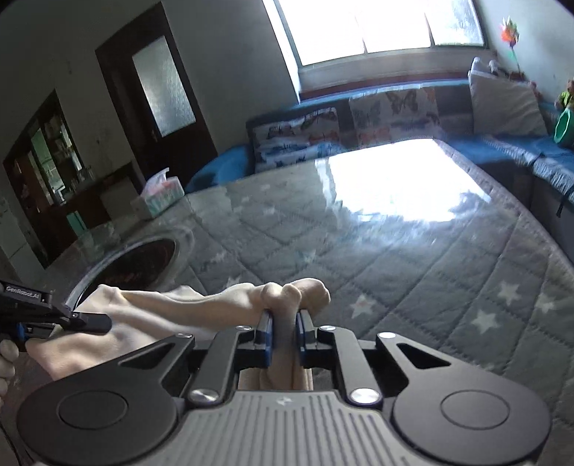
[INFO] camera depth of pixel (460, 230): 25.4 cm.
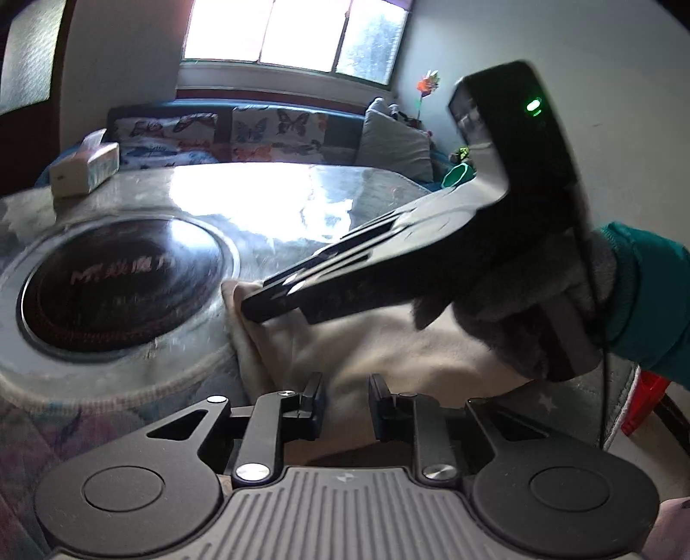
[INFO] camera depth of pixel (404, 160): 213.4 cm.
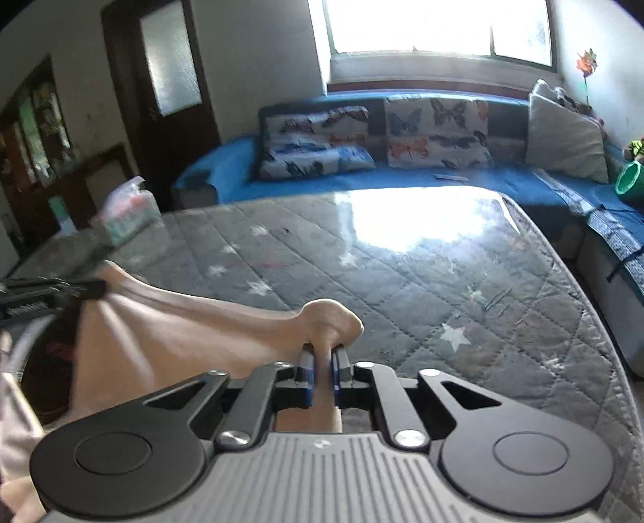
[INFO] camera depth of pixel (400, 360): 21.7 cm.
